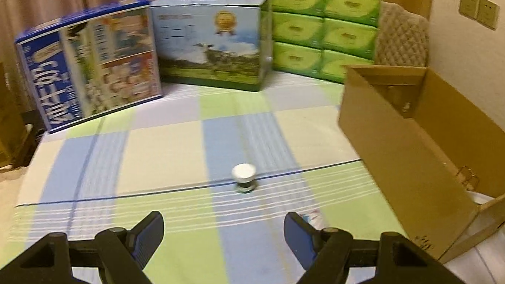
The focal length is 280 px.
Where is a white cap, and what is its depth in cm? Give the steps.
Position in the image: (245, 173)
Edge pixels: (232, 173), (255, 173)
Size in pixels = 255 - 232 = 23 px
Real size ≈ 3.4 cm
Depth = focal length · real size / size in pixels = 280 · 3.4 / 23 = 41.4 cm
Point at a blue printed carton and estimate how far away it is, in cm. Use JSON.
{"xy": [88, 64], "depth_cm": 48.5}
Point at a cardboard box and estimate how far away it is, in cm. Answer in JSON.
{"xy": [428, 147], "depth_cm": 26.1}
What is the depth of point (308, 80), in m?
0.660
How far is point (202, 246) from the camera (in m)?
0.333
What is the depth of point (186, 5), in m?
0.531
